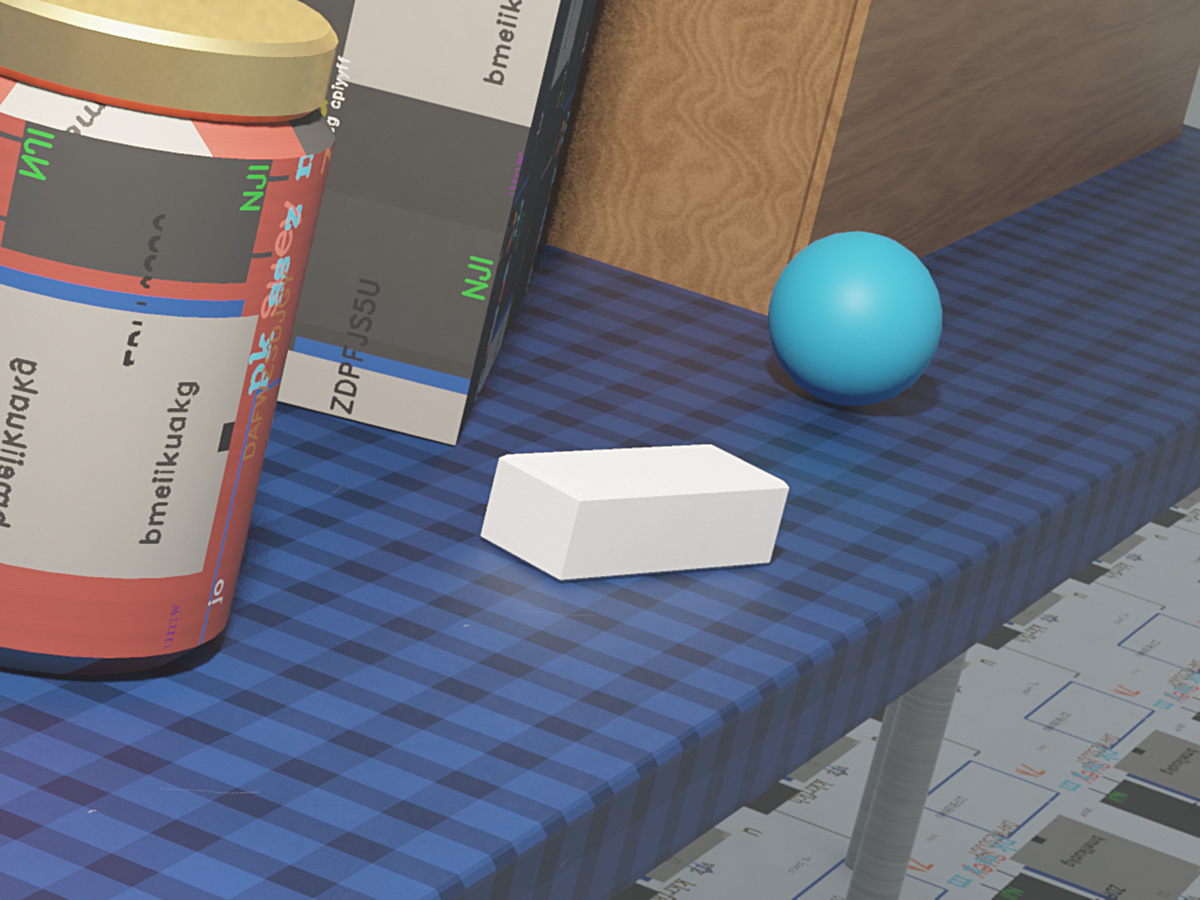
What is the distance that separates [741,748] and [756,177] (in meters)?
0.34

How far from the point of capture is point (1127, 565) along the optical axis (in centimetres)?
342.5

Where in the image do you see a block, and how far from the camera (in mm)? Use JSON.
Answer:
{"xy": [633, 511], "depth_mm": 874}

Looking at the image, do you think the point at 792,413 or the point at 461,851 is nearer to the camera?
the point at 461,851

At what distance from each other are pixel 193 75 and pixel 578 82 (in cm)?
45.1

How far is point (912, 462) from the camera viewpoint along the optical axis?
1.03 meters

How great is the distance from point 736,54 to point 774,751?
335mm

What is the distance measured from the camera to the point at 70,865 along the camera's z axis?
662 mm

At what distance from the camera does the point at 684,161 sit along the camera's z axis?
1149 millimetres

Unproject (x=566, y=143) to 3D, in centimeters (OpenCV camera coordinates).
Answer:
(-1.0, -8.8, 116.1)

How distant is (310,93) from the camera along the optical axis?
28.89 inches

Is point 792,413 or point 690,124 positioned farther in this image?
point 690,124

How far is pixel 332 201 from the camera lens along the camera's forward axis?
0.93 metres

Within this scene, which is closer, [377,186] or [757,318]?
[377,186]

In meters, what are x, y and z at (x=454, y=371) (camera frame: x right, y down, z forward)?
(-0.034, -0.018, 0.941)

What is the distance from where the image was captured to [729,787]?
32.66 inches

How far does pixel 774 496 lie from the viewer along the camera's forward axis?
90.6cm

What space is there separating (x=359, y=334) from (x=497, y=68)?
0.07 m
